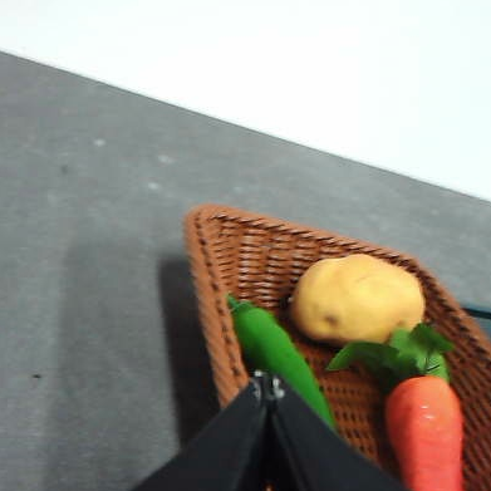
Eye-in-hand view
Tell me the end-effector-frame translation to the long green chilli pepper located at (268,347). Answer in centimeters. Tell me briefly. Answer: The gripper should go 0.1cm left, 7.1cm down and 16.9cm forward.
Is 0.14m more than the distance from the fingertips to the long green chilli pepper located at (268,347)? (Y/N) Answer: N
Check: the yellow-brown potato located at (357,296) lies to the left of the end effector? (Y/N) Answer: N
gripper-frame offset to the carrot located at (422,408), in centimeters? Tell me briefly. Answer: Shift 8.1cm right, 10.1cm down and 15.6cm forward.
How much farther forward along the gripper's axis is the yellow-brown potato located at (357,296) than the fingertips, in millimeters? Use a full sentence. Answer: Counting only the direction the gripper points, the yellow-brown potato located at (357,296) is ahead of the jaw tips by 220mm.
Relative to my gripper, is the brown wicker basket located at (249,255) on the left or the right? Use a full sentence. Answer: The brown wicker basket located at (249,255) is positioned to the gripper's left.
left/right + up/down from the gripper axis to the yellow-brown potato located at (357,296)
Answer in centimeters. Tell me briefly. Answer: Move the gripper 5.4cm right and 6.3cm down.
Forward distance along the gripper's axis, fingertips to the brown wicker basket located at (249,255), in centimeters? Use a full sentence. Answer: Along the tool axis, the brown wicker basket located at (249,255) sits beyond the tool tip by 26.8cm.
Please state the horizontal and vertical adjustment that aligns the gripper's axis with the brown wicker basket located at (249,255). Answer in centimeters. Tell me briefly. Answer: Move 1.4cm left and 5.1cm down.
